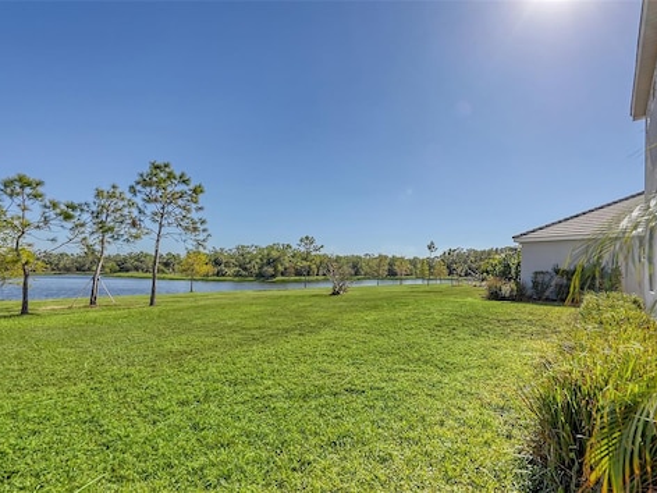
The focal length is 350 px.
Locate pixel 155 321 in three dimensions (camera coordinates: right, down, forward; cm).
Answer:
(-567, 248, 1214)

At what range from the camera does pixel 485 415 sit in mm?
3806

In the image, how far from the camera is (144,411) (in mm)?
4590

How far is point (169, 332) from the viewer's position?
32.7 feet

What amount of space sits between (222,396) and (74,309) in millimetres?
15398

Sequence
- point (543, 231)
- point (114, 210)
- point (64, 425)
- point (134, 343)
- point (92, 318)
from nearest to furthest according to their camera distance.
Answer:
point (64, 425), point (134, 343), point (92, 318), point (543, 231), point (114, 210)

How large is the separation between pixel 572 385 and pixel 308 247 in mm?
48297

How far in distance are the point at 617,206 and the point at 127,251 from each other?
81.5 ft

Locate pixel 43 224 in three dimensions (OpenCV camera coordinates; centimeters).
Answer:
(-1177, -89, 1566)

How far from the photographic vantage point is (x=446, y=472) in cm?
288

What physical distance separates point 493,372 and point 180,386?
4.75 meters

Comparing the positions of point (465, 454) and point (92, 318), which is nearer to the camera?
point (465, 454)

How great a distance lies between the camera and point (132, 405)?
479cm

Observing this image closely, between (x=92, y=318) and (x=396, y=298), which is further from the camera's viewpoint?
(x=396, y=298)

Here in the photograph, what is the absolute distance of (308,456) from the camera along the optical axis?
331 centimetres

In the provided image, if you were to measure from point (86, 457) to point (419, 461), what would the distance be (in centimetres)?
317

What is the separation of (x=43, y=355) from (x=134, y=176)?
12.7 metres

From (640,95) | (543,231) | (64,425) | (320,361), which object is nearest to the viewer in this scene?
(64,425)

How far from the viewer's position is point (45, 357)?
7.59 metres

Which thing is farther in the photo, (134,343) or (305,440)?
(134,343)

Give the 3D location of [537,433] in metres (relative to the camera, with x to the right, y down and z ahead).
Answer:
(1.76, 1.57, 2.79)

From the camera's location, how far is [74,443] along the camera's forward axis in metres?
3.87

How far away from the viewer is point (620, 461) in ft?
3.67
